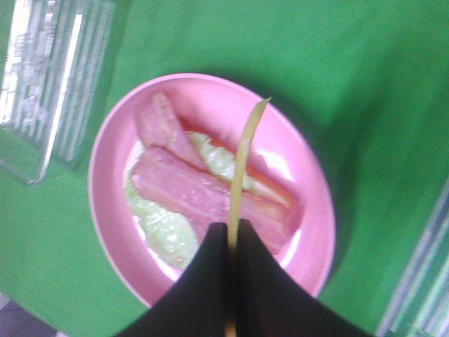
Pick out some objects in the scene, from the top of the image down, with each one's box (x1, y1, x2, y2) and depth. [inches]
clear plastic container: [0, 0, 115, 185], 13.4 in
pink bowl: [88, 74, 335, 306], 10.9 in
pink meat slice: [135, 92, 207, 171], 10.9 in
pink meat slice: [132, 146, 299, 253], 11.0 in
clear plastic container: [376, 179, 449, 337], 9.7 in

